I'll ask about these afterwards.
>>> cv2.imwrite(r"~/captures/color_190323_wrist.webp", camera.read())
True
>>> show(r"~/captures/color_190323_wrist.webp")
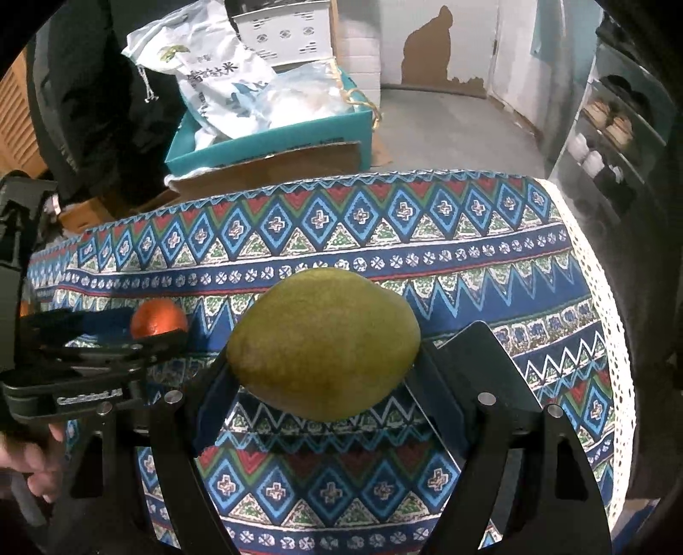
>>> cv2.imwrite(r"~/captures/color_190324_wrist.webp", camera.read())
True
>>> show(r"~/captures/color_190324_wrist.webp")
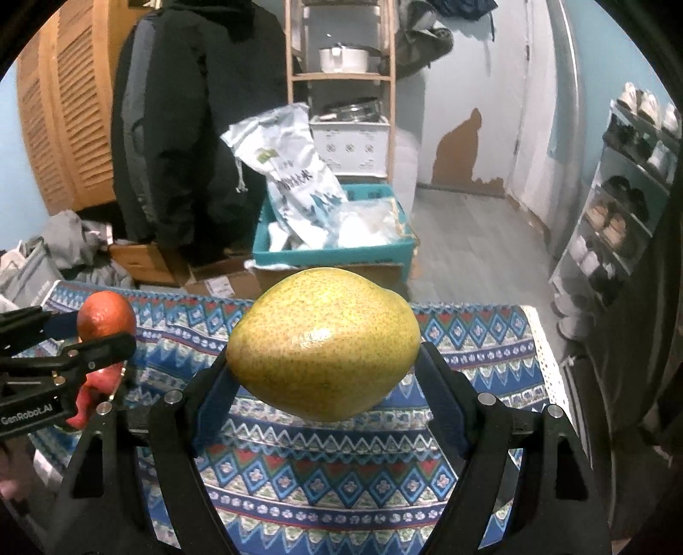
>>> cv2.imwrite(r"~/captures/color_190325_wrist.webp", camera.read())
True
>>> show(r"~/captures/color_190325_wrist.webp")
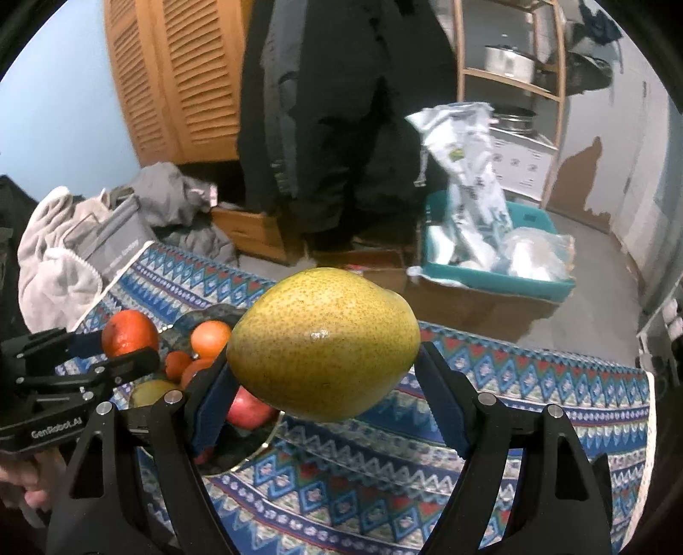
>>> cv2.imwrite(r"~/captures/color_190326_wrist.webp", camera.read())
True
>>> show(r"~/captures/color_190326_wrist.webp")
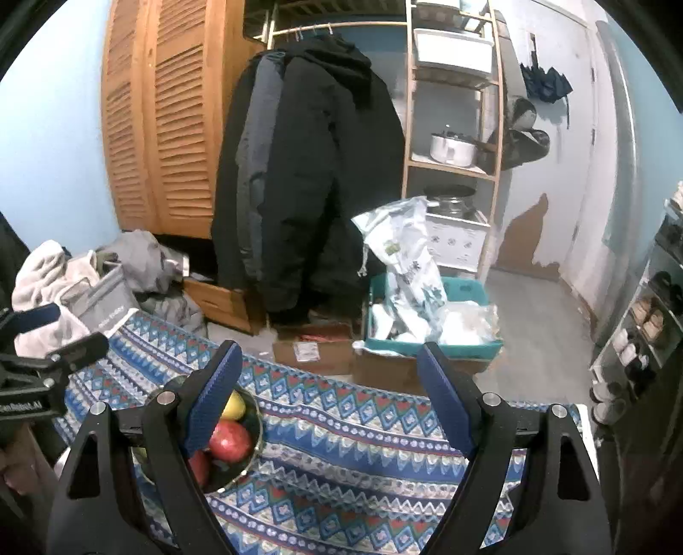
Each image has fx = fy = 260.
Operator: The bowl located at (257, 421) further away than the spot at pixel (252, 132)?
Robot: No
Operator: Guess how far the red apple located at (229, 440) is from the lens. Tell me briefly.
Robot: Looks like 305 millimetres.
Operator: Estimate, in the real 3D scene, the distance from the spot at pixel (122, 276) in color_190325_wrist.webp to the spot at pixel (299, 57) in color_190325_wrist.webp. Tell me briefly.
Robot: approx 608 millimetres
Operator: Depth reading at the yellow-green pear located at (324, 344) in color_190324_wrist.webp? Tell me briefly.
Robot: About 86 millimetres from the camera.
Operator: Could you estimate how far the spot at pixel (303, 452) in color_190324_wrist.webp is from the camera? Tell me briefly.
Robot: Looks like 258 millimetres.
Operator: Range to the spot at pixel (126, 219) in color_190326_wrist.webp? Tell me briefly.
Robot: The depth is 945 millimetres.
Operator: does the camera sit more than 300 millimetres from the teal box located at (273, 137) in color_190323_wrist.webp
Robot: Yes
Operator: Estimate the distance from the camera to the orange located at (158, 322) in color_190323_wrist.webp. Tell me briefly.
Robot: About 156 millimetres.
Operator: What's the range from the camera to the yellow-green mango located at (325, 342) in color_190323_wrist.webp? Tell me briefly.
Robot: Close to 86 millimetres.
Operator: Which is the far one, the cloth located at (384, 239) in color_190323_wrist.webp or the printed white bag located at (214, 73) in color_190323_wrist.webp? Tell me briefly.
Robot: The printed white bag is further away.
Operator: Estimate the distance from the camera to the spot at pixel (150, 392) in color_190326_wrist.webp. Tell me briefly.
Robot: I'd say 417 millimetres.
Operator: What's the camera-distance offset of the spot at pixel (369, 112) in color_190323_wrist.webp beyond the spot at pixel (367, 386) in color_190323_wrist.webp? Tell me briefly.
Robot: 261 millimetres farther.
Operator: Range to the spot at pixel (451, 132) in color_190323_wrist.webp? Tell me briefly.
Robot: Roughly 953 millimetres.
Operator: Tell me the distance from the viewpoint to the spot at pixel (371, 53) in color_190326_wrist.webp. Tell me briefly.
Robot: 756 millimetres, roughly.
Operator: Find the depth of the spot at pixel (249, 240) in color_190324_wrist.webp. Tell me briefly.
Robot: 951 millimetres or so.
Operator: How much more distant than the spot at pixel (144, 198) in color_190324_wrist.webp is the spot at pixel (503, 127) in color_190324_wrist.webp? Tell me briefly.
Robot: Just about 619 millimetres.
